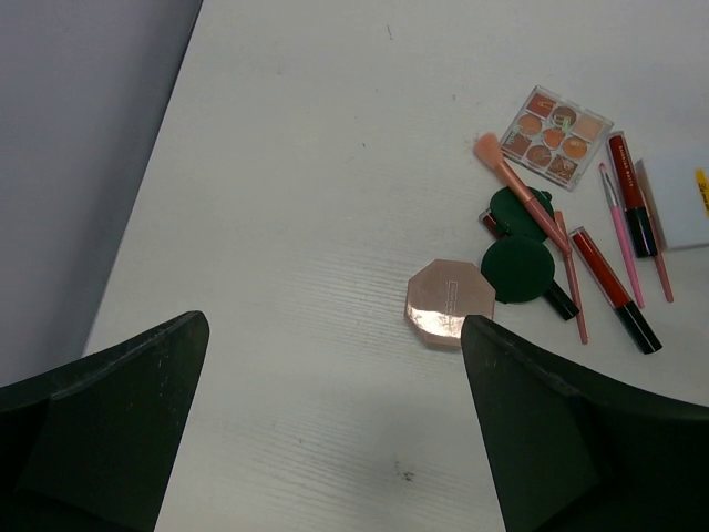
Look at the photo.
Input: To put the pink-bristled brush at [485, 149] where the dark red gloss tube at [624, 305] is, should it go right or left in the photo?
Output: Right
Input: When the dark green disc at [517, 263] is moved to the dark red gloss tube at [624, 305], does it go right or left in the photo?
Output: Right
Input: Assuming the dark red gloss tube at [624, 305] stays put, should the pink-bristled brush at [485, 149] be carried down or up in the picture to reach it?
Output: Down
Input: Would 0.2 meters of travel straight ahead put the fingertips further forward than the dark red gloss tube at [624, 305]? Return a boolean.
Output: True
